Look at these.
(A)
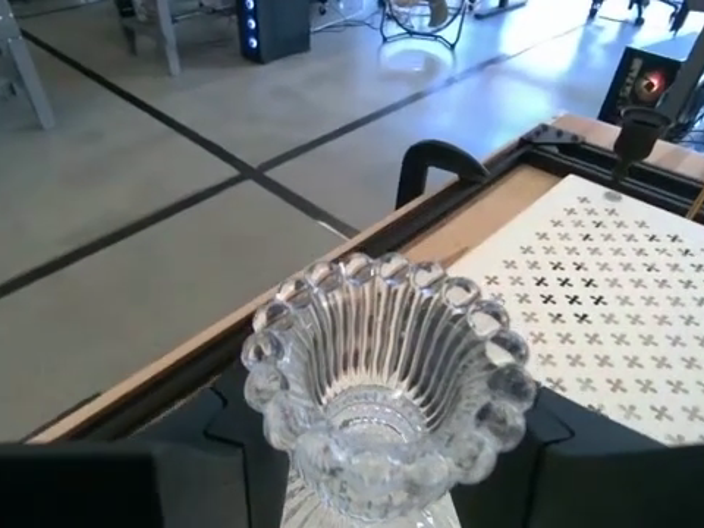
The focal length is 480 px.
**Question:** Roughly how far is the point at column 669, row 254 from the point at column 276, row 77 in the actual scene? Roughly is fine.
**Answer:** As the crow flies, the point at column 669, row 254 to the point at column 276, row 77 is 337 cm.

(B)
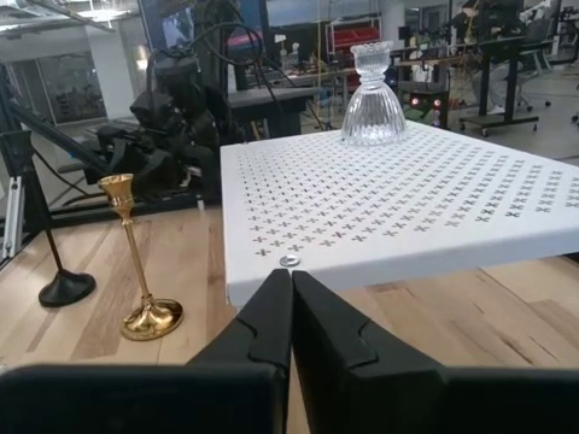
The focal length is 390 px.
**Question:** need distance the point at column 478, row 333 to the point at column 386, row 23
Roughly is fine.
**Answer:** Straight-line distance, the point at column 478, row 333 to the point at column 386, row 23: 398 cm.

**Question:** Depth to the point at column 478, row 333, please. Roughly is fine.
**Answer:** Relative to the camera, the point at column 478, row 333 sits at a depth of 36 cm.

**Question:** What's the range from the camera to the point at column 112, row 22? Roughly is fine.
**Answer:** The point at column 112, row 22 is at a depth of 316 cm.

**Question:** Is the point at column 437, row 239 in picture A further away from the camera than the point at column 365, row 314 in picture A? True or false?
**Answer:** true

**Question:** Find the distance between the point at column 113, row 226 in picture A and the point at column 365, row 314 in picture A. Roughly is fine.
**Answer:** Straight-line distance, the point at column 113, row 226 in picture A to the point at column 365, row 314 in picture A: 218 cm.

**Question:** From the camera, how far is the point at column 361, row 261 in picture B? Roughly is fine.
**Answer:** As far as I can tell, the point at column 361, row 261 in picture B is 17 cm from the camera.

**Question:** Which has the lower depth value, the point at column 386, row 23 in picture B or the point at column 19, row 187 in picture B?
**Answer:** Of the point at column 386, row 23 in picture B and the point at column 19, row 187 in picture B, nearest the camera position is the point at column 19, row 187 in picture B.

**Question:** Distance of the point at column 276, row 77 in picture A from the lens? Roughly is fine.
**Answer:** The distance from the camera to the point at column 276, row 77 in picture A is 329 cm.

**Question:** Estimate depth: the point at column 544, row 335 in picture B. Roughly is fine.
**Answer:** The point at column 544, row 335 in picture B has a depth from the camera of 35 cm.

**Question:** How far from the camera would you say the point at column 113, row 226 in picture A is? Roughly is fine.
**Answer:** The point at column 113, row 226 in picture A lies at roughly 199 cm from the camera.

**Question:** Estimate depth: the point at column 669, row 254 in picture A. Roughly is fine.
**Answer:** As far as I can tell, the point at column 669, row 254 in picture A is 26 cm from the camera.

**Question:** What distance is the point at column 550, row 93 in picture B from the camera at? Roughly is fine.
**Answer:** The distance between the lens and the point at column 550, row 93 in picture B is 473 cm.

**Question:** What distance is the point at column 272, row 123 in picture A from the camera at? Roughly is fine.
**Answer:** The z-distance from the camera to the point at column 272, row 123 in picture A is 274 cm.

